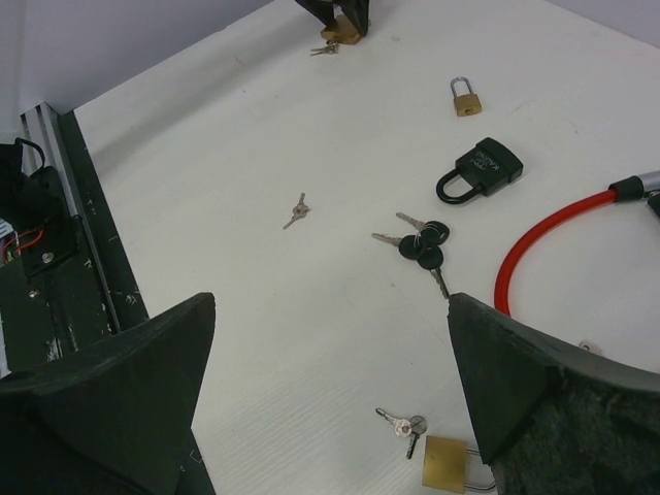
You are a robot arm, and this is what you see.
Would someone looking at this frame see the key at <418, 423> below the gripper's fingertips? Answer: Yes
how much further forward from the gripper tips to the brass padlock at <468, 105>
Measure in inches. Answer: 15.0 in
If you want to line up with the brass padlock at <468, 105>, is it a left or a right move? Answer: Right
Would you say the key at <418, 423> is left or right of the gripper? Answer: Right
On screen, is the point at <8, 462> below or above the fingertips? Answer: Below
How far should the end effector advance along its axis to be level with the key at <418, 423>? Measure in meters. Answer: 0.025 m
